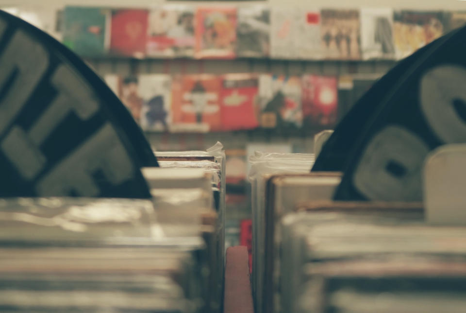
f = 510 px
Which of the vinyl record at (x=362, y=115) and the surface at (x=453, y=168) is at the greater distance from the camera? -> the vinyl record at (x=362, y=115)
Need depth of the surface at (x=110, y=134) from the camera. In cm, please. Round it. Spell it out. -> twenty-six centimetres
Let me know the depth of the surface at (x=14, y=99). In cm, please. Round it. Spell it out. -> twenty-seven centimetres
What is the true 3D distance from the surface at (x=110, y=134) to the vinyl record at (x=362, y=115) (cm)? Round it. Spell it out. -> fourteen centimetres
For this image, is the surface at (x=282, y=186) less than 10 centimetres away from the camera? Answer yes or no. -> no
